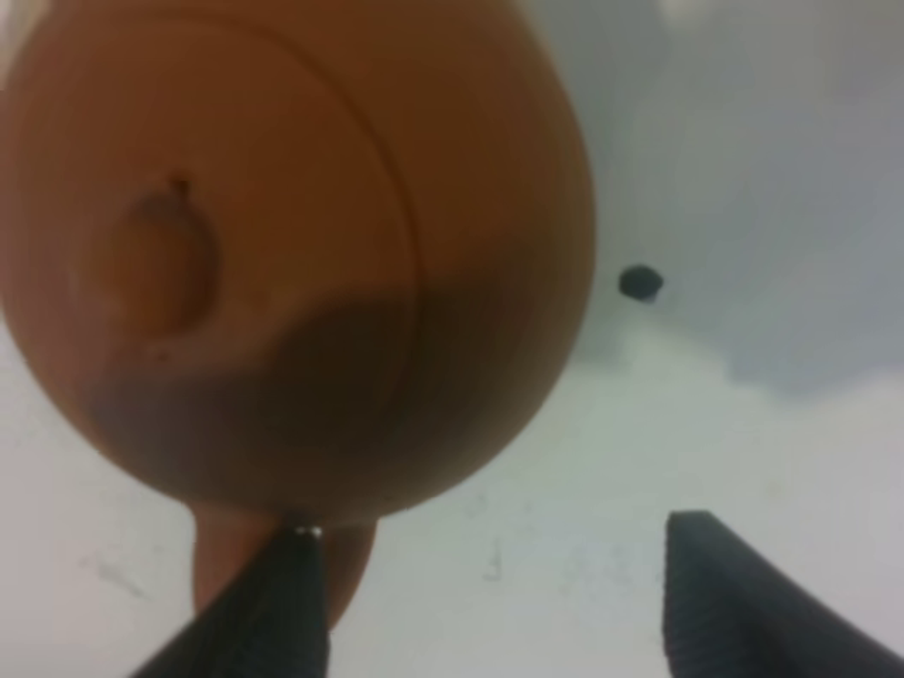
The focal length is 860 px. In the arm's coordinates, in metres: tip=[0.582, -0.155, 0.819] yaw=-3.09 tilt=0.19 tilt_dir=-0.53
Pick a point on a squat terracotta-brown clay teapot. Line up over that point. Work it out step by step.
Squat terracotta-brown clay teapot: at (297, 222)
Spot straight below the gripper: (485, 495)
Offset right in the picture ≈ -0.020 m
Offset up in the picture ≈ 0.048 m
Picture right, in the arm's axes = (cos(yaw), sin(yaw)) = (cos(-3.09), sin(-3.09)) = (-0.999, -0.052)
Picture up, in the arm's axes = (-sin(yaw), cos(yaw)) = (0.052, -0.999)
Move = offset right * picture right + offset up * picture up = -0.020 * (-0.999, -0.052) + 0.048 * (0.052, -0.999) = (0.022, -0.047) m
Goal = tip + move = (0.582, -0.155) + (0.022, -0.047) = (0.604, -0.202) m
Distance to move = sqrt(0.022^2 + (-0.047)^2) = 0.052 m
Lined up before moving (within 0.02 m)? 0.052 >= 0.02, so no
